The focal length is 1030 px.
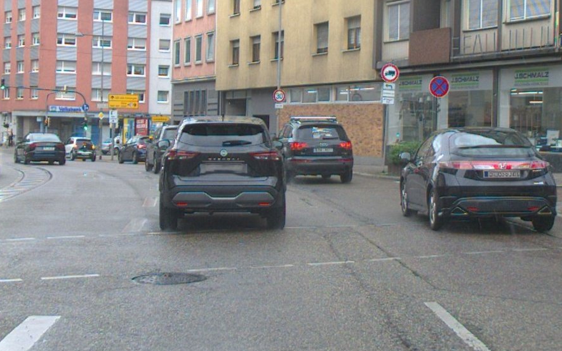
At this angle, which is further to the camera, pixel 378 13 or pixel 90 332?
pixel 378 13

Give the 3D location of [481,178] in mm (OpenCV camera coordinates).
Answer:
(2736, 38, 14020)

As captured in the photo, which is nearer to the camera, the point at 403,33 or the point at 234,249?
the point at 234,249

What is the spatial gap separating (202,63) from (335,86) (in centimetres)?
1908

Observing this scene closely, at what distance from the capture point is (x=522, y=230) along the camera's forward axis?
48.3 ft

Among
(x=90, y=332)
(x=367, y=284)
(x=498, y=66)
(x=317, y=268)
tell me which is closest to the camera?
(x=90, y=332)

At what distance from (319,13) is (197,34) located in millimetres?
19883

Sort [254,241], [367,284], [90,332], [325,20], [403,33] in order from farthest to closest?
1. [325,20]
2. [403,33]
3. [254,241]
4. [367,284]
5. [90,332]

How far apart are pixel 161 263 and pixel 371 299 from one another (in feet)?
10.3

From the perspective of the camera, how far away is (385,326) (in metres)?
7.73

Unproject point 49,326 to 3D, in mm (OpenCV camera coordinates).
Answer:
(-1723, 1067, 7693)

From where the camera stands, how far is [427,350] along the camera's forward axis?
279 inches

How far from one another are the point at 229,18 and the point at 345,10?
15.5 meters

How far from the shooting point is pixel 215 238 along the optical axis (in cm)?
1370

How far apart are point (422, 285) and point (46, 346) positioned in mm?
3944

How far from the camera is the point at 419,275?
10.4 metres

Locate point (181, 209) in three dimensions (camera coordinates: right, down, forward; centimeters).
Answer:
(-134, 44, 1390)

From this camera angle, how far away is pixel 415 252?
12120 mm

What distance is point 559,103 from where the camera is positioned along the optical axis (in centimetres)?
3869

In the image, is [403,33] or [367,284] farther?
[403,33]

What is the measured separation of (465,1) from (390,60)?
550cm

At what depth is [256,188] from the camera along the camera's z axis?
1386 cm

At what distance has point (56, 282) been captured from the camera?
9866 millimetres
